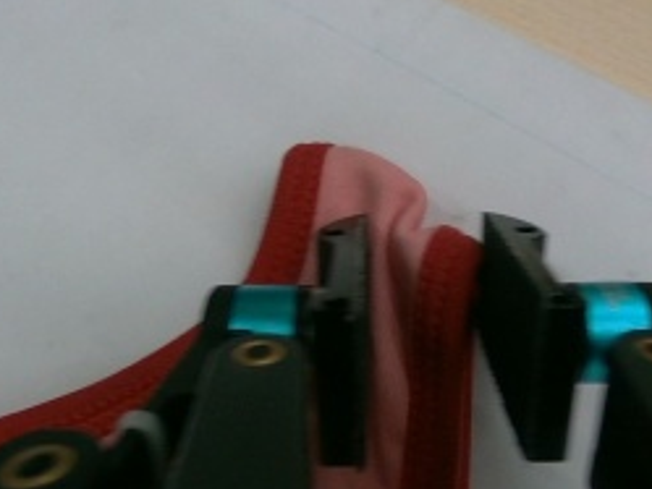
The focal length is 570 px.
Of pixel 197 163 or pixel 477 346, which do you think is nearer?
pixel 477 346

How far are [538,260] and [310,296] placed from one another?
0.033 m

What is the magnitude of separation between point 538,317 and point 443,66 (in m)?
0.084

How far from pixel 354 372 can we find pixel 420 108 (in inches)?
3.08

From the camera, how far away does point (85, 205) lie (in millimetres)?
128

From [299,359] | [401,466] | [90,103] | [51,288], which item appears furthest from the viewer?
[90,103]

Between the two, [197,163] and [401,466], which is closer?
[401,466]

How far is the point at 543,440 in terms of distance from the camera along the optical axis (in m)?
0.075

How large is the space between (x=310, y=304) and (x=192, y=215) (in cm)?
5.7

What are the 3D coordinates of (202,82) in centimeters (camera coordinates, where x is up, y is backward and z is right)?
(3.9, -14.2, -2.9)

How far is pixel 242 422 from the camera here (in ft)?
0.185

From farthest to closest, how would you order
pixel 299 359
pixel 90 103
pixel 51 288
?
pixel 90 103 → pixel 51 288 → pixel 299 359

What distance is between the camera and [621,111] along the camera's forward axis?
0.129 metres

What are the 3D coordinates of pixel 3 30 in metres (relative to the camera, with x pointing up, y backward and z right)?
(0.055, -0.155, -0.083)

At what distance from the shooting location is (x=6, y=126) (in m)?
0.140

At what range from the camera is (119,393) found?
96mm

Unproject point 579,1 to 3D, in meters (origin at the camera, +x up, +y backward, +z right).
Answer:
(0.074, -0.169, 0.077)

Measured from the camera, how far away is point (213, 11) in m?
0.152

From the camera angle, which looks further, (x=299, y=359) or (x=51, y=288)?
(x=51, y=288)

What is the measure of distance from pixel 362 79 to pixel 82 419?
0.310ft

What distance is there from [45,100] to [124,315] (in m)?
0.062

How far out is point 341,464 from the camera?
0.078 m

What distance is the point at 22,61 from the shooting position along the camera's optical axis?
0.149 m
